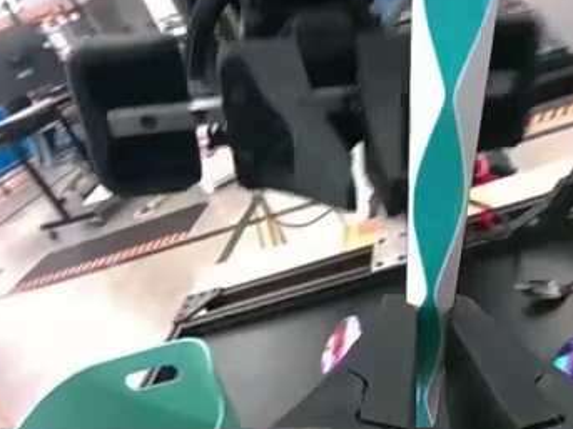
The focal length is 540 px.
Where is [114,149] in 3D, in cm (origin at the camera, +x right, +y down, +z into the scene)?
(-6.6, -2.5, 22.6)

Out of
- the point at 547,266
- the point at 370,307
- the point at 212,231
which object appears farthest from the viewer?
the point at 212,231

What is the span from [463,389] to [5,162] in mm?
6190

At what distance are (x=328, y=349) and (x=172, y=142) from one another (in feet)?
1.307

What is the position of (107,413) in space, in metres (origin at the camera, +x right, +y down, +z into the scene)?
(-0.172, 0.195, 0.561)

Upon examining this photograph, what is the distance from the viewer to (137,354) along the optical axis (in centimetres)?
53.8

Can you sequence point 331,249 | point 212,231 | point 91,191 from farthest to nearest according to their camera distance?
point 91,191 > point 212,231 > point 331,249

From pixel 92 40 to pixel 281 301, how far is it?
0.527 meters

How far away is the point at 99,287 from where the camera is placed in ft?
11.241

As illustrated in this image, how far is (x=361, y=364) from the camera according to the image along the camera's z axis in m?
0.073

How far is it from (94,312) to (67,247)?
1346 millimetres

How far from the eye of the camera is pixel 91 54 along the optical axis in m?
0.213

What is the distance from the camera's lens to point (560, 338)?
1.492 feet

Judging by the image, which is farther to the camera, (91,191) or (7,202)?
(7,202)

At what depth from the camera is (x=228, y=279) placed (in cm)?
82.8

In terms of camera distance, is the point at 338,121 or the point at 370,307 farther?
the point at 370,307

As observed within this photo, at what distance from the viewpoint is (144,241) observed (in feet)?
12.381

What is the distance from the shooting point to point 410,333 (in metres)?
0.084

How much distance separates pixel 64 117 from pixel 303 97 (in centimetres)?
467.2

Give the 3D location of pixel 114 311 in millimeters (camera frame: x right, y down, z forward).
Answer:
(-893, 518, 3048)

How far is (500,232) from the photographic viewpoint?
0.601 m

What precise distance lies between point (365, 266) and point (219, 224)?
2839 millimetres

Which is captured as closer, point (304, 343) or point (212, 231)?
point (304, 343)
